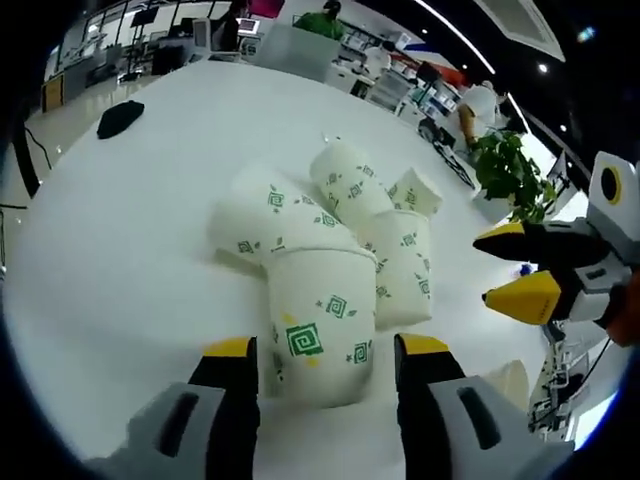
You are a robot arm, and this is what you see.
Operator: Which is nearest the camera out of the spot at pixel (290, 72) and the spot at pixel (197, 249)?
Robot: The spot at pixel (197, 249).
Operator: Is the spot at pixel (266, 160) at less than 300 mm from the camera? Yes or no?
Robot: Yes.
Operator: Say whether the spot at pixel (255, 229) sits closer to the lens than the spot at pixel (430, 196) does. Yes or no?
Robot: Yes.
Operator: Is it the spot at pixel (295, 304) or the spot at pixel (252, 74) that's farther from the camera?
Robot: The spot at pixel (252, 74).
Operator: Can you measure the spot at pixel (266, 160) to the spot at pixel (252, 74), in millimeters?
Robot: ~554 mm.
Operator: how far between the spot at pixel (290, 72) and the spot at pixel (197, 249)
Measure in millimeters.
Robot: ~1284 mm.
